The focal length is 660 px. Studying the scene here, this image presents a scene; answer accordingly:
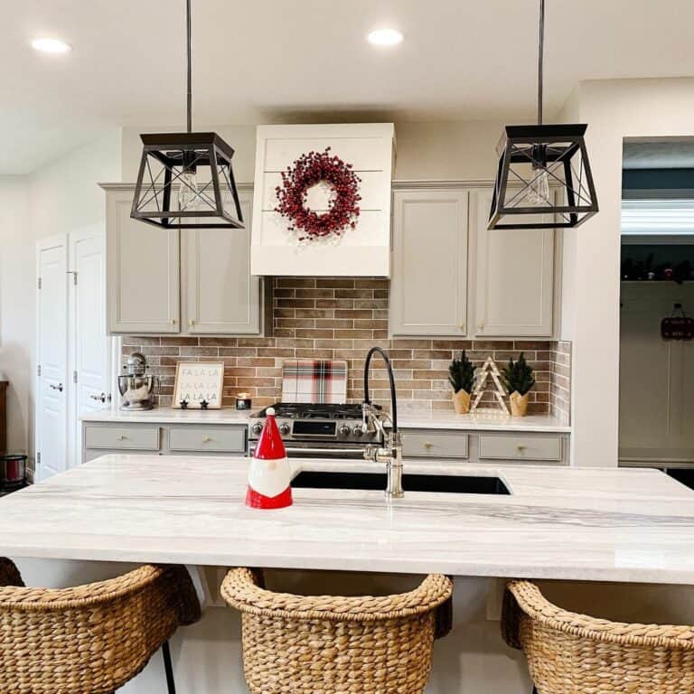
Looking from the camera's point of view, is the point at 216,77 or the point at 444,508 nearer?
the point at 444,508

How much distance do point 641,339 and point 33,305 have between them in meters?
6.07

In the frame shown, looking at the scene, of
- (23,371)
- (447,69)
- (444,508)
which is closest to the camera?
(444,508)

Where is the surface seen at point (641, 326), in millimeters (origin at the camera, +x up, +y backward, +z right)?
(217, -7105, 3143)

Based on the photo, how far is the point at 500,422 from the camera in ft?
12.8

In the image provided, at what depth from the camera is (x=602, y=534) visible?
175 centimetres

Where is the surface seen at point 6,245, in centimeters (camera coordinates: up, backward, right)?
(93, -608, -311)

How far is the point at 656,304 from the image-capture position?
7090 mm

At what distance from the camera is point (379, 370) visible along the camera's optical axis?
440cm

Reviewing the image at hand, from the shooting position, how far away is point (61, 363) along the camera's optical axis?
543 centimetres

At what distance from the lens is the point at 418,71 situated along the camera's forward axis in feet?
11.5

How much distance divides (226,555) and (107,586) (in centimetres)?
27

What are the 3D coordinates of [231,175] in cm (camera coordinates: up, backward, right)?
(59, -229, -40)

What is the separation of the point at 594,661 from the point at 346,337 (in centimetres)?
319

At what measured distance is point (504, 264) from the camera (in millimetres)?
3986

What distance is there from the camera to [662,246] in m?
6.97

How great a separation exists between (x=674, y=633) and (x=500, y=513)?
65 cm

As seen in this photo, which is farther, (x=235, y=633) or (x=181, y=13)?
(x=181, y=13)

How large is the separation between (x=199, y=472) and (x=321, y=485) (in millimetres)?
453

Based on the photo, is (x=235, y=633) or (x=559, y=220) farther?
(x=559, y=220)

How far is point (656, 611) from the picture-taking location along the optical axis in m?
1.74

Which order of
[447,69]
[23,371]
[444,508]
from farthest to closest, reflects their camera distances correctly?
[23,371] > [447,69] > [444,508]

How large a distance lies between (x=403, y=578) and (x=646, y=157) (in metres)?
4.43
